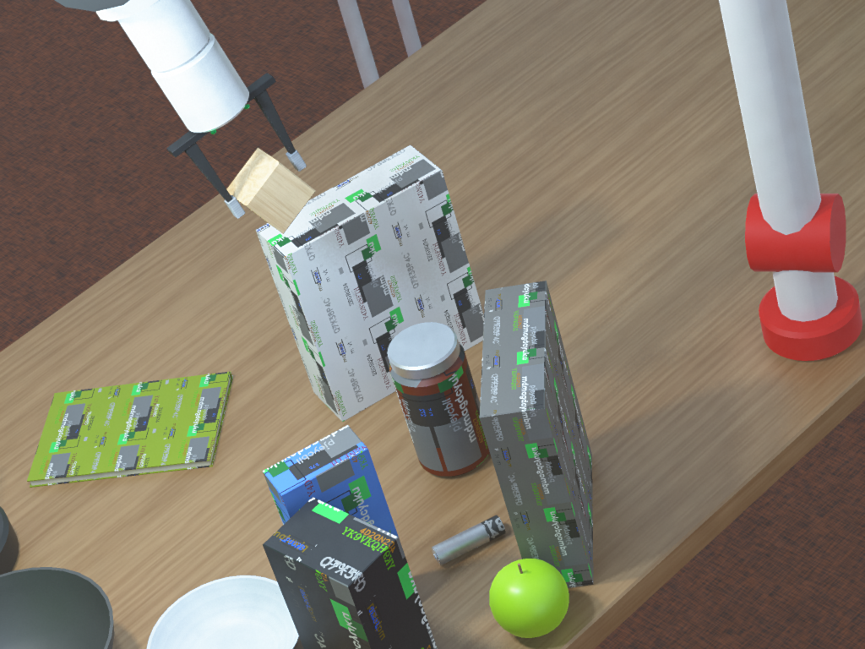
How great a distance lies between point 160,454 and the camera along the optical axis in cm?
221.9

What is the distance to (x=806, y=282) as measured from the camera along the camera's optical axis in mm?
2077

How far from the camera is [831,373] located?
2.096 meters

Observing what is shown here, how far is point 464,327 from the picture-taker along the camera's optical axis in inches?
87.73

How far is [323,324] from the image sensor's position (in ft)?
7.015

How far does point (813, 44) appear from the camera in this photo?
2.504m

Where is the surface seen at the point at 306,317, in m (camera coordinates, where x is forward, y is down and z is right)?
(2.123, -0.007, -0.116)

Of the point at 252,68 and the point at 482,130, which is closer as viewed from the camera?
the point at 482,130

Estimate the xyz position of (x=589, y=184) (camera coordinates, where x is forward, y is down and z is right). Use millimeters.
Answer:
(2404, -146, 164)

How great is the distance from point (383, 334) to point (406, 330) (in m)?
0.115

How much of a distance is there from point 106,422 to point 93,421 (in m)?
0.016

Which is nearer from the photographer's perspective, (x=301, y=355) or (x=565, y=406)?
(x=565, y=406)

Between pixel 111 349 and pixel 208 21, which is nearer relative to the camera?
pixel 111 349

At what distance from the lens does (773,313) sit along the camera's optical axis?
6.969ft

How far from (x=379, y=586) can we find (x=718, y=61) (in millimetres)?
933

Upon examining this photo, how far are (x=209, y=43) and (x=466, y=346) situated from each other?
1.727 ft

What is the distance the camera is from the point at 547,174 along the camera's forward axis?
2.435 metres
